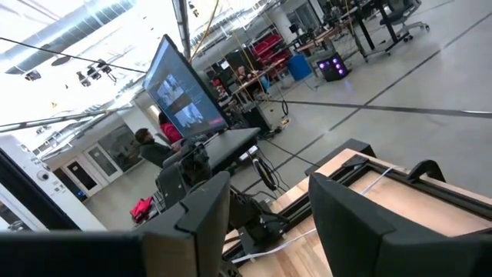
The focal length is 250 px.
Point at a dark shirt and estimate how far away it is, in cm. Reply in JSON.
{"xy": [156, 152], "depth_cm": 322.9}
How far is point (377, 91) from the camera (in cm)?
334.5
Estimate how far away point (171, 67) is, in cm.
102.3
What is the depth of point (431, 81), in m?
2.755
